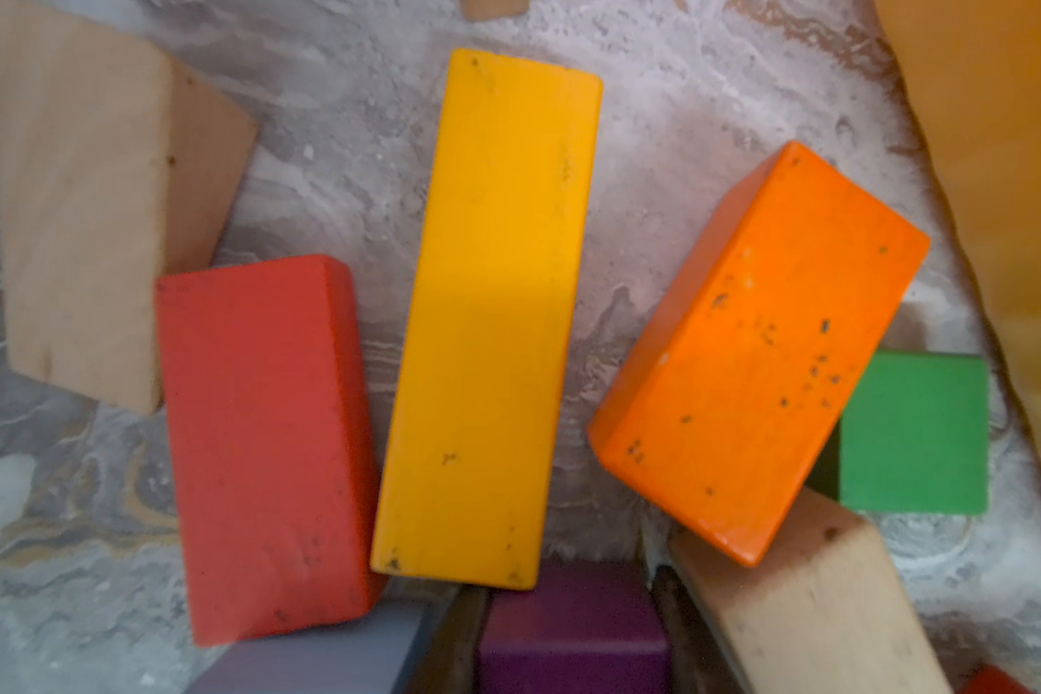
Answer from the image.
<question>If the purple cube seen at (x=575, y=648) and the green block seen at (x=915, y=418) were accidentally swapped, on which side of the purple cube seen at (x=575, y=648) would the green block seen at (x=915, y=418) then be, left or right?</question>
<answer>left</answer>
<question>If the photo were cut vertically halfway between the red block seen at (x=274, y=469) and the yellow block seen at (x=475, y=418), would the red block seen at (x=274, y=469) be on the left or right piece?</question>
<answer>left</answer>
<question>Looking at this photo, which side of the red block seen at (x=274, y=469) holds the yellow block seen at (x=475, y=418), right or left?</question>
<answer>right</answer>
<question>Using pixel coordinates with the origin at the top-left corner, does the green block seen at (x=915, y=418) have a larger x value than the purple cube seen at (x=575, y=648)?</question>
<answer>yes</answer>
